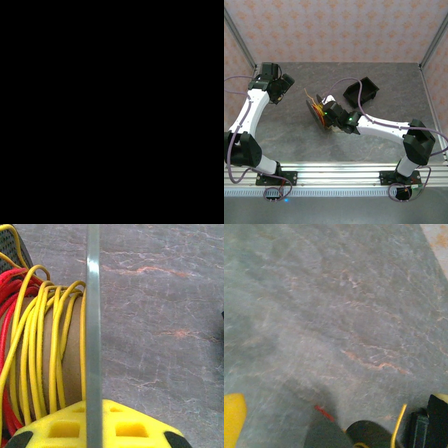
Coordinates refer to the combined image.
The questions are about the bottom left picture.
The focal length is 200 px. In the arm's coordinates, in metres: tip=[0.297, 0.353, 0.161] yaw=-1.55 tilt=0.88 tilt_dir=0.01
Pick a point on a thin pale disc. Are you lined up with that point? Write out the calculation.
Thin pale disc: at (93, 315)
Spot straight below the gripper: (98, 409)
Error right in the picture ~ -0.002 m
Error up in the picture ~ 0.021 m
Picture right, in the arm's axes = (cos(yaw), sin(yaw)) = (cos(-1.55), sin(-1.55)) = (0.021, -1.000)
Picture up, in the arm's axes = (-sin(yaw), cos(yaw)) = (1.000, 0.021)
Move = error right * picture right + error up * picture up = -0.002 * (0.021, -1.000) + 0.021 * (1.000, 0.021) = (0.021, 0.002) m
Target = tip + move = (0.297, 0.353) + (0.021, 0.002) = (0.318, 0.355) m
Length of the move = sqrt(0.021**2 + 0.002**2) = 0.021 m
Lined up (within 0.02 m)? 0.021 >= 0.02, so no
